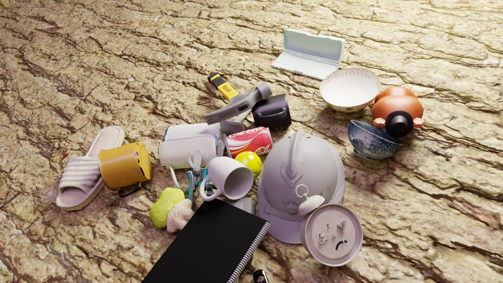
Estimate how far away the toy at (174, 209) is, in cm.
76.9
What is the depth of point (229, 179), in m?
0.703
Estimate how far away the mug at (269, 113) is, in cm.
87.5
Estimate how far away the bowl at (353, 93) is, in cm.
88.2
